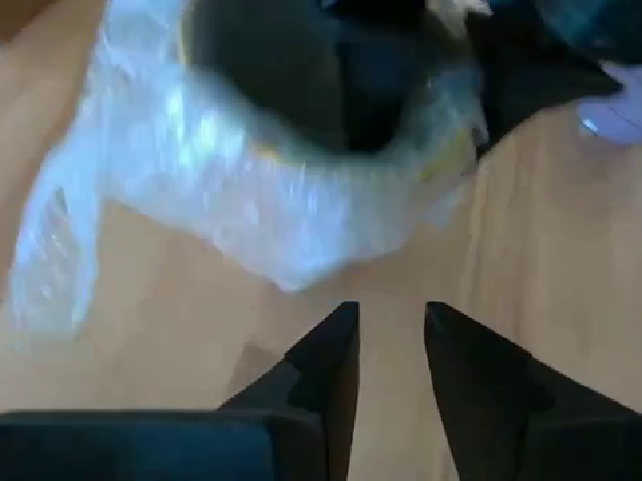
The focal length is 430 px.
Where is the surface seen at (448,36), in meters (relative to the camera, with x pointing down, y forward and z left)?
(-0.058, 0.120, -0.036)

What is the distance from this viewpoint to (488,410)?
0.220ft

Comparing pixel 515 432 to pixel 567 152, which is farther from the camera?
pixel 567 152

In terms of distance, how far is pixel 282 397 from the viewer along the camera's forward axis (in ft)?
0.199

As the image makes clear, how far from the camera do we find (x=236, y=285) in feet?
0.651

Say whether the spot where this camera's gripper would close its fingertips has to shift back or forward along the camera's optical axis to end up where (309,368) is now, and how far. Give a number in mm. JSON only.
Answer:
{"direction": "back", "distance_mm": 39}

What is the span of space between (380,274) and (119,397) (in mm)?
124

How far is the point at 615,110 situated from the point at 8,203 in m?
0.346

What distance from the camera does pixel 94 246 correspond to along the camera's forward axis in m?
0.193

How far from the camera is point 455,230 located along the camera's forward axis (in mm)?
234

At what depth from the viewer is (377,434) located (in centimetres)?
18.4

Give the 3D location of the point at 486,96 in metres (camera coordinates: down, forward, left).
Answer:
(-0.034, 0.101, -0.040)

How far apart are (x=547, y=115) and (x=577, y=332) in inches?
6.04

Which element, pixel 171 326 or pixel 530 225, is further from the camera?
pixel 530 225

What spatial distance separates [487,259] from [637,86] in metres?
0.152

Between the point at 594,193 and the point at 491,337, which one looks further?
the point at 594,193

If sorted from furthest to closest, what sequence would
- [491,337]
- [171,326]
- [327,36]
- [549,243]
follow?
[549,243]
[171,326]
[327,36]
[491,337]

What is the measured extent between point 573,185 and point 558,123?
5.0cm

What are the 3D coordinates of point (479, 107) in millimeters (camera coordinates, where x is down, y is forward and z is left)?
(-33, 104, -39)

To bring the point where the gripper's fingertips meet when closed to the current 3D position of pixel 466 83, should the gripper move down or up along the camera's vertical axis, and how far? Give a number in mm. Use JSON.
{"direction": "up", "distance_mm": 61}

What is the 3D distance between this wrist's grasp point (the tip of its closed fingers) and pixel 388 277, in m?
0.108

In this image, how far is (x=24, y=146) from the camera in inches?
8.10

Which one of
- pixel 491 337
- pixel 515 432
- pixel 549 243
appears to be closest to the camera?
pixel 515 432

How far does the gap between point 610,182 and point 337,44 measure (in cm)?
23.7

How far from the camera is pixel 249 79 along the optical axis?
135mm

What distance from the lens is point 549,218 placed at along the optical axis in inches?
9.89

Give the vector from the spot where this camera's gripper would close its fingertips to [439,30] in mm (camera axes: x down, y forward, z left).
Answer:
(-81, 15, -16)
